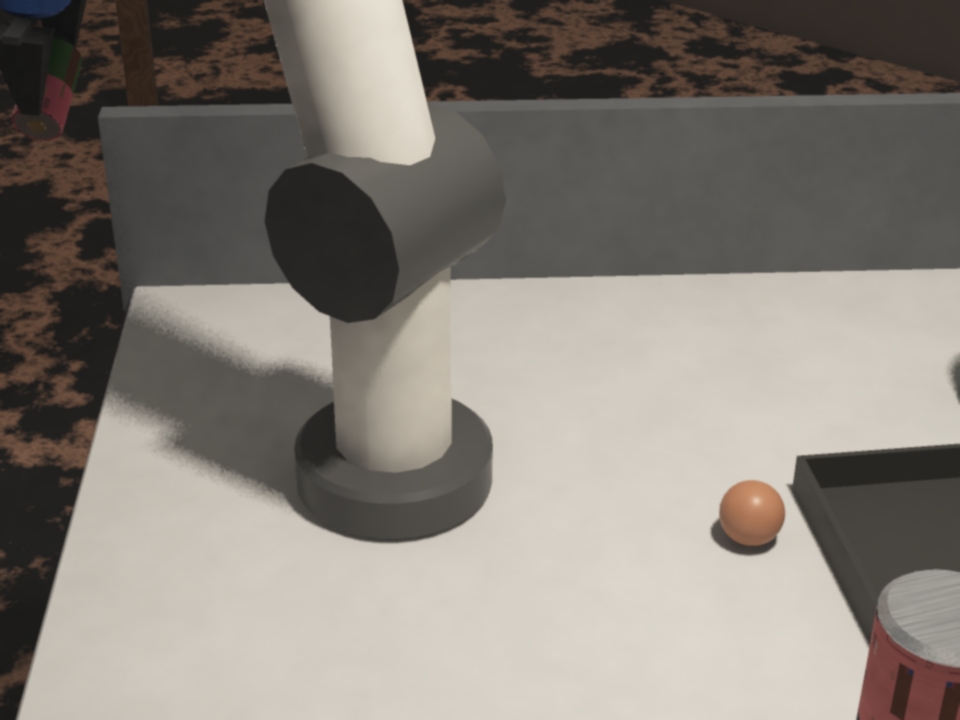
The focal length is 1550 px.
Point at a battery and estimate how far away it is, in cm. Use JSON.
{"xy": [53, 94], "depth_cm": 100.8}
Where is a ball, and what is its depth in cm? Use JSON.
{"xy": [752, 512], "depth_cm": 92.2}
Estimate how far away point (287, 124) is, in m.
1.150
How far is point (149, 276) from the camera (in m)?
1.211
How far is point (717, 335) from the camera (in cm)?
115.7
